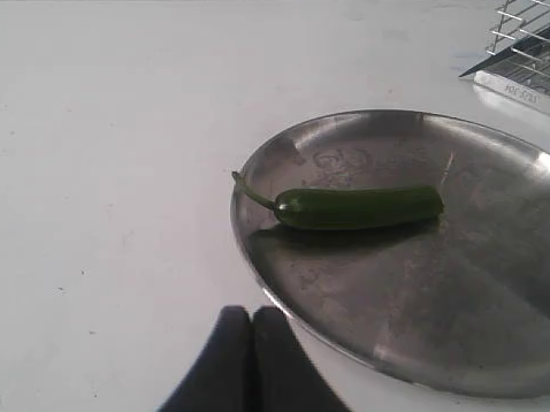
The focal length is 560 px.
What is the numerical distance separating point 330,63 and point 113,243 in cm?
32.2

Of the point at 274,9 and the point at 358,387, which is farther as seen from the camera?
the point at 274,9

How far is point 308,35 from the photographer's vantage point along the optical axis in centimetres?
63.3

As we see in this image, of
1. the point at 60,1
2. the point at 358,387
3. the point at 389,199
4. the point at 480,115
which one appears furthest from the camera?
the point at 60,1

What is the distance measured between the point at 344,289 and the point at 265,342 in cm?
23.9

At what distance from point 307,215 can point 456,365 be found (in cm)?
11.8

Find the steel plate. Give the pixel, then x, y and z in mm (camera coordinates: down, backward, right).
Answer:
(476, 327), at (66, -319, 110)

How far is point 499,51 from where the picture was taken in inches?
24.38

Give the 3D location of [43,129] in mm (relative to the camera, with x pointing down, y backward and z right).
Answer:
(-60, -439, -183)

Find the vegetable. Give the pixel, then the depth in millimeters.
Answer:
(360, 206), 361 millimeters

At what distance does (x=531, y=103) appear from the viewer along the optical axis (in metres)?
0.524

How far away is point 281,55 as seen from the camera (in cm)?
58.1

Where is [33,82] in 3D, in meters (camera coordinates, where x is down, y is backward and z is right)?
(-0.111, -0.500, -0.217)

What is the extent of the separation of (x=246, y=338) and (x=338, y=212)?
26.2 cm

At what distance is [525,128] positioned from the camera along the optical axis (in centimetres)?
49.2

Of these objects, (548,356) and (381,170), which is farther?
(381,170)

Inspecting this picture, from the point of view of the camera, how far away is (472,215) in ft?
1.289

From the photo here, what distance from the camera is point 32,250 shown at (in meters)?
0.336

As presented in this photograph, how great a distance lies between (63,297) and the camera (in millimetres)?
310
